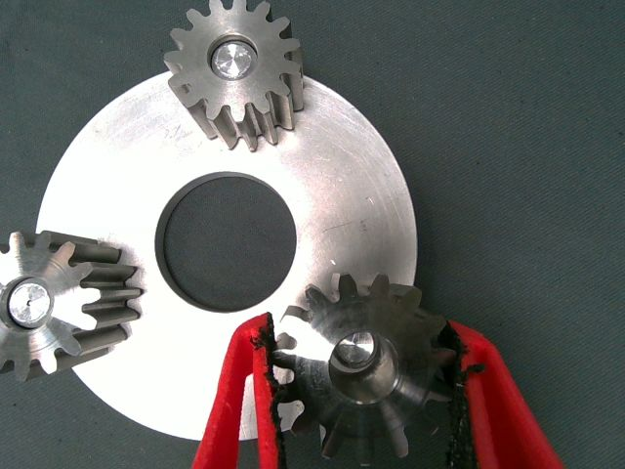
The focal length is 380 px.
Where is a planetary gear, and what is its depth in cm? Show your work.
Location: (237, 78)
Edge pixels: (173, 75), (302, 75)
Size in pixels = 302 - 173 = 129 px
Real size ~ 3.8 cm
Depth = focal length * real size / size in pixels = 380 * 3.8 / 129 = 11.2 cm
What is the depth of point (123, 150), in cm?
13.5
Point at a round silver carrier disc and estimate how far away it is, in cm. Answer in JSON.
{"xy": [335, 173], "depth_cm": 13.8}
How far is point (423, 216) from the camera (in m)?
0.14
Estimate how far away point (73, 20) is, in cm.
15.0
